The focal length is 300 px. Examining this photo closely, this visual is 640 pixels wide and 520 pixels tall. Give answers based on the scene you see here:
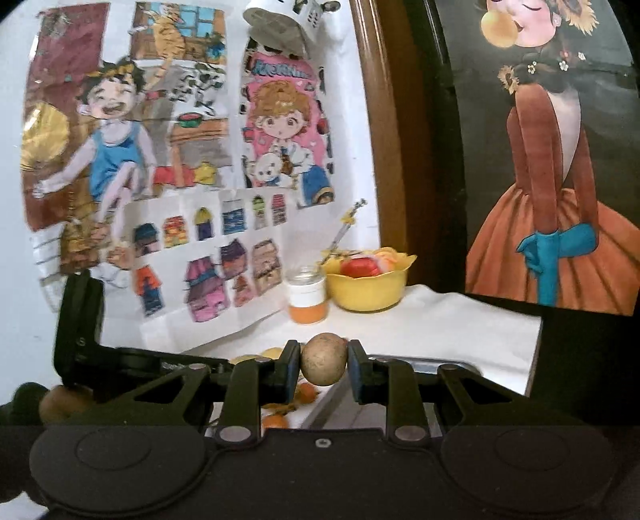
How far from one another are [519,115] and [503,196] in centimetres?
24.4

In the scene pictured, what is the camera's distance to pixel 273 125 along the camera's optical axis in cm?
55.5

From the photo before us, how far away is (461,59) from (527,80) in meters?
0.204

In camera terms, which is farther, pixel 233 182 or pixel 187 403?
pixel 233 182

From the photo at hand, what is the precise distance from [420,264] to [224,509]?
2.717ft

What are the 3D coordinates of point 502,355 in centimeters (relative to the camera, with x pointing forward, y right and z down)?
(42.4, 30.0, 13.2)

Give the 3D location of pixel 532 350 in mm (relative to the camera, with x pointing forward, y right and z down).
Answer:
(415, 362, 129)

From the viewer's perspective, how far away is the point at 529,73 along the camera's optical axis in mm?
526

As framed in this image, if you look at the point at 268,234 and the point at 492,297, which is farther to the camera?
the point at 492,297

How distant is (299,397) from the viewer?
0.390 meters

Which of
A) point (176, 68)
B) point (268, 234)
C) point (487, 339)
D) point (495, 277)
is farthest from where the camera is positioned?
point (495, 277)

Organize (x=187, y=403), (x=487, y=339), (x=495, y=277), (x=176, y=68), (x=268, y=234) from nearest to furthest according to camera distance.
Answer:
(x=187, y=403) → (x=176, y=68) → (x=487, y=339) → (x=268, y=234) → (x=495, y=277)

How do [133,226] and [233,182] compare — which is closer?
[133,226]

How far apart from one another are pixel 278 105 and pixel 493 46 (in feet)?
2.121

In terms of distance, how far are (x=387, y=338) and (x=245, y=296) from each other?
27.7cm

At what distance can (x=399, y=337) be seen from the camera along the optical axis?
0.533 metres

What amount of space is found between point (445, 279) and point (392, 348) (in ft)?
1.652

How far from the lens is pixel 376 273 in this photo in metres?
0.603

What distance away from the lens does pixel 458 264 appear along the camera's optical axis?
870mm

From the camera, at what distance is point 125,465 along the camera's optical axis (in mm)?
38

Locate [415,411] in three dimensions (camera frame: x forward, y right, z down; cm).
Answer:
(6.5, 2.2, 3.3)

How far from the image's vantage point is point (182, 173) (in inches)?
17.12

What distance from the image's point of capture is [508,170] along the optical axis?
2.221 ft
